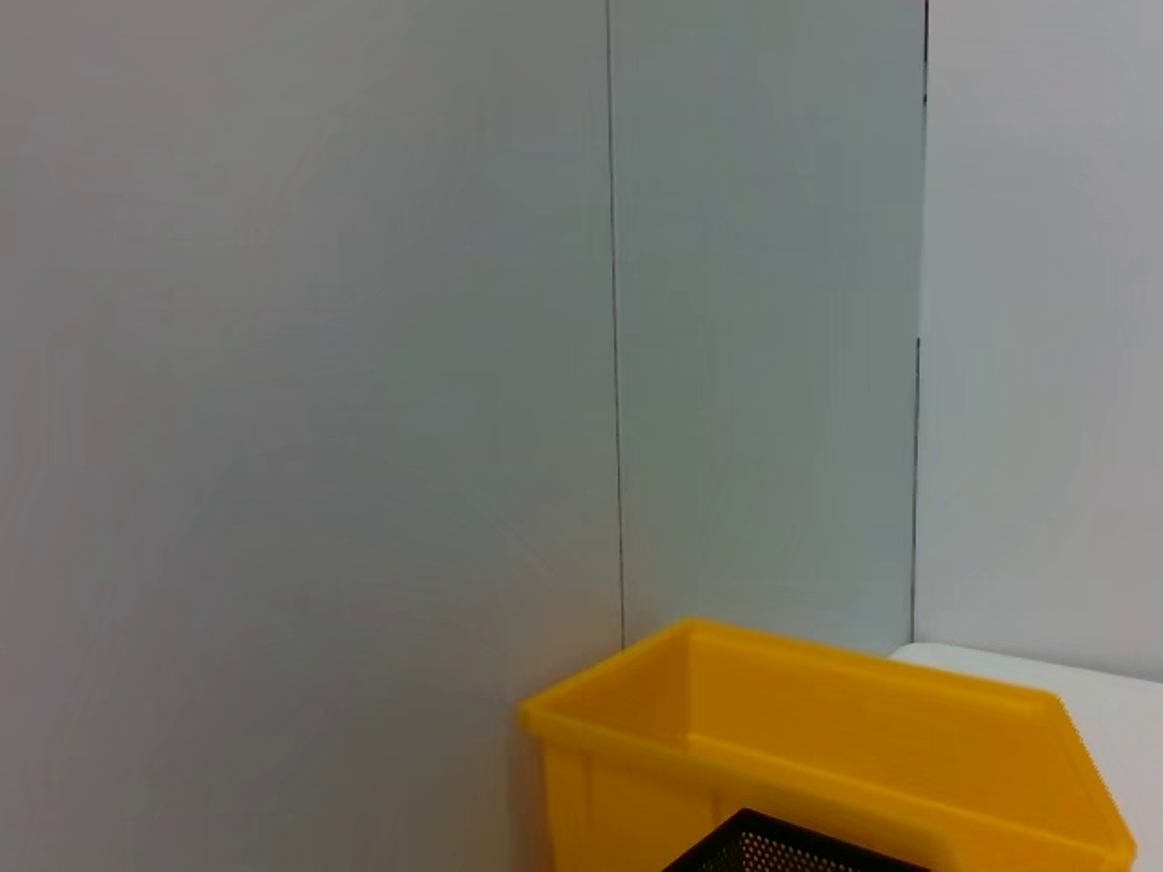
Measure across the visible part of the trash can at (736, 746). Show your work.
Physical size ≈ 22.9 cm
Edge pixels: (535, 746), (1083, 746)
Size in pixels = 1083 − 535 = 548 px
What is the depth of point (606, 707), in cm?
51.1
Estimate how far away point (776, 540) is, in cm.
68.2
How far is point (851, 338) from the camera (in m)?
0.742
